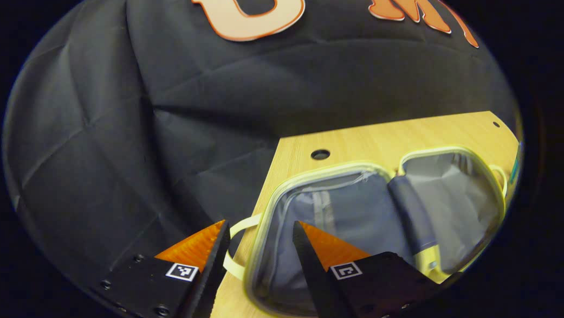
In this image, the depth of the point at column 216, row 199 is roughly sixty-three centimetres.
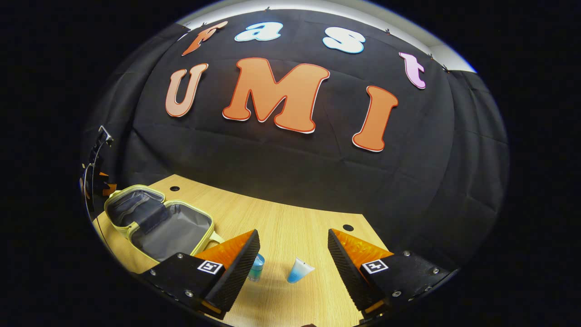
In this image, the depth of the point at column 393, row 95 is roughly forty-two centimetres.
